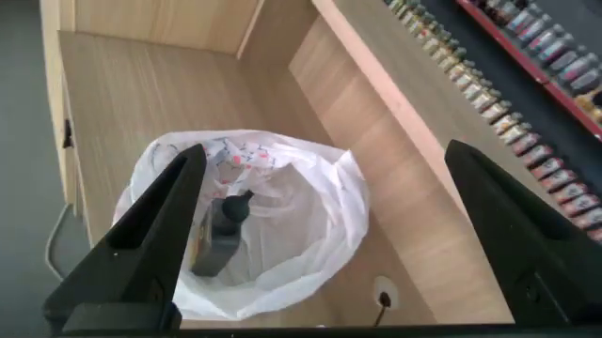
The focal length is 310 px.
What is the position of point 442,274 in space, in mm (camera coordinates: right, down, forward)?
(238, 178, 515)

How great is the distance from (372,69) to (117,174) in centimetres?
37.1

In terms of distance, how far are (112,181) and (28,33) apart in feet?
4.289

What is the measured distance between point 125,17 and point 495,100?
2.199 metres

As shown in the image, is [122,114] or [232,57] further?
[232,57]

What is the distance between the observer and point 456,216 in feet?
1.591

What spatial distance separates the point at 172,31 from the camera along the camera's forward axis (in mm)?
586

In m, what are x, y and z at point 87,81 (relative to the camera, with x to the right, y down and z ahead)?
(-0.336, -0.139, 0.485)

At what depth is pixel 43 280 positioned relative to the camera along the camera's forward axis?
845 millimetres

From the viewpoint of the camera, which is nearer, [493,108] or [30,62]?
[30,62]

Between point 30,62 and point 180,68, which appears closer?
point 180,68

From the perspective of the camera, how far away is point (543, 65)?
1.816m

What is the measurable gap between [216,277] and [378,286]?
0.936 feet

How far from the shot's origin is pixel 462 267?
1.599 feet

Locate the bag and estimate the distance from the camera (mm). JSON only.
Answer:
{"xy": [310, 216], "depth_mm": 482}

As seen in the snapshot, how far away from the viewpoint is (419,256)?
1.796 feet

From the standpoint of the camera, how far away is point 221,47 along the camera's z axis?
65.6 cm

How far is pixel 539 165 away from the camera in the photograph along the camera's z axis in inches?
71.25
